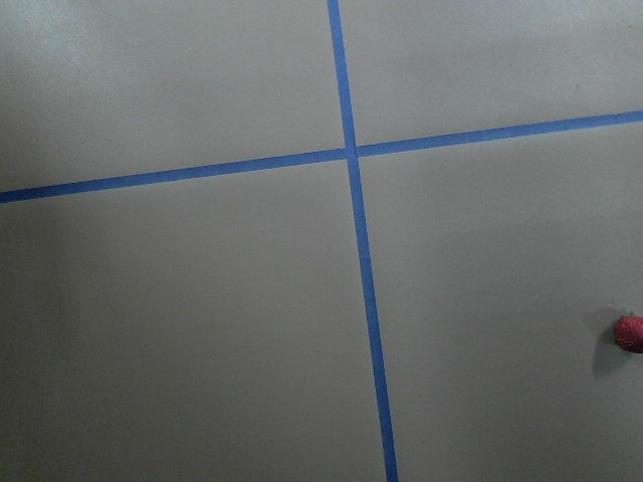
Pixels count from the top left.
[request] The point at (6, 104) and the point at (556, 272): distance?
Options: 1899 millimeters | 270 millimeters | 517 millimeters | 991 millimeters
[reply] 517 millimeters
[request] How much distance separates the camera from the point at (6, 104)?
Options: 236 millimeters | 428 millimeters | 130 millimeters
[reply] 428 millimeters
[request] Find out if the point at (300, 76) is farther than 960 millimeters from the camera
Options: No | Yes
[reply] No
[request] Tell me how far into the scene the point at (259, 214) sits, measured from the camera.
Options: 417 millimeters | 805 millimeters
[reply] 417 millimeters
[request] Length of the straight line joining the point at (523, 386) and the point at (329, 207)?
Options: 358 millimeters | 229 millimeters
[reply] 229 millimeters
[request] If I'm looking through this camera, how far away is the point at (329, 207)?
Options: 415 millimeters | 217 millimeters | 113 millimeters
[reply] 415 millimeters
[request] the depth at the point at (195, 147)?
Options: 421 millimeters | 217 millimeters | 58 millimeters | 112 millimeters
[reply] 421 millimeters
